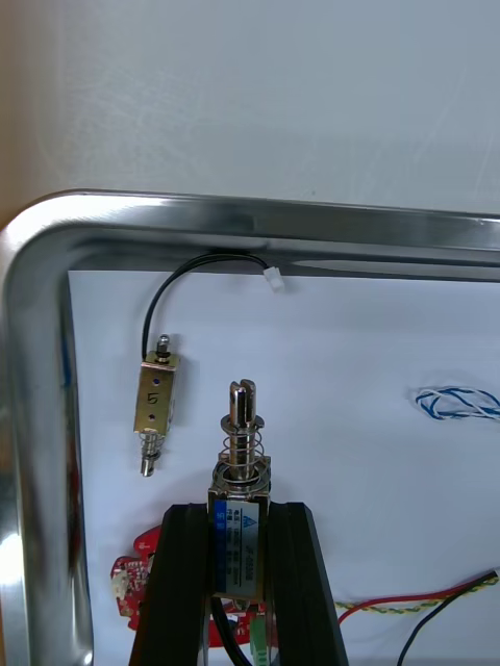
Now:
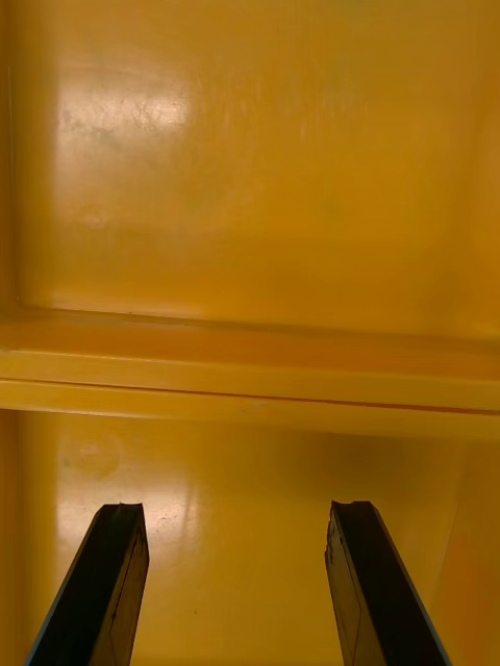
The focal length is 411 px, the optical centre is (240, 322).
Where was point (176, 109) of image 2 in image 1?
out of view
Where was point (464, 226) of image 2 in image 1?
out of view
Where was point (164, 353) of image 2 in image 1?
out of view
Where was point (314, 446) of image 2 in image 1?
out of view
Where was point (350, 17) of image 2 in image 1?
out of view
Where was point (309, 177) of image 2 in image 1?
out of view
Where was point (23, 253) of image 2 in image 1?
out of view
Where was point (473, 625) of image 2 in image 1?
out of view
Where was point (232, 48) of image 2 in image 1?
out of view
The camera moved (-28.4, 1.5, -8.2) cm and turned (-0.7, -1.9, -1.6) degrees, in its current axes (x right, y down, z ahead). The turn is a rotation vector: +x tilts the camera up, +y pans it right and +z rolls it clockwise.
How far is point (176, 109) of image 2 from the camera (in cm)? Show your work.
Same point in image 1: out of view, so can't triangulate
Depth by eye ≈ 22.3 cm
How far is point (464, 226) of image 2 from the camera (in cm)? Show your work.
Same point in image 1: out of view, so can't triangulate
Depth by eye ≈ 24.1 cm
